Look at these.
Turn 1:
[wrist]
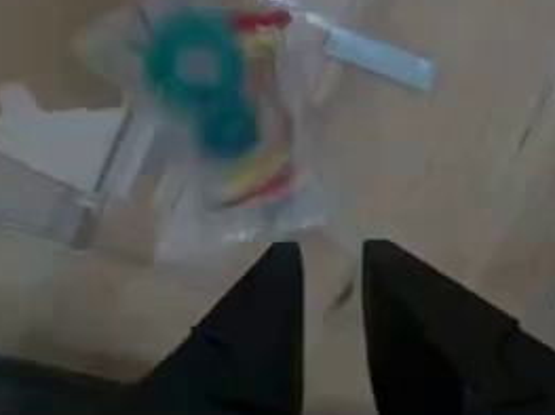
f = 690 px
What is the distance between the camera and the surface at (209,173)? 21.2 cm
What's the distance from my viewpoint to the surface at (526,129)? 24.2 cm
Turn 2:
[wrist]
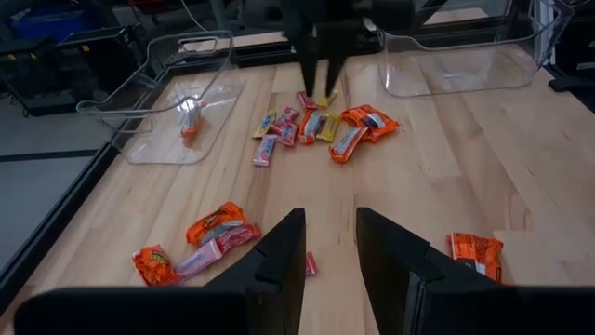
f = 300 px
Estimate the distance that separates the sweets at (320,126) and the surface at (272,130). 7.6 cm
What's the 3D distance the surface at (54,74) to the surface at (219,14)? 136.8 cm
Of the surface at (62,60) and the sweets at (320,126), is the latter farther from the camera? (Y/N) N
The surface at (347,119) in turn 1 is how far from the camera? 22.0 cm
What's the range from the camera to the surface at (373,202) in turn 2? 35.9 cm
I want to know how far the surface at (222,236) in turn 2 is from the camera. 33.6 cm
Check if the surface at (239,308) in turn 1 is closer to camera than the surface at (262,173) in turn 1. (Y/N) Y
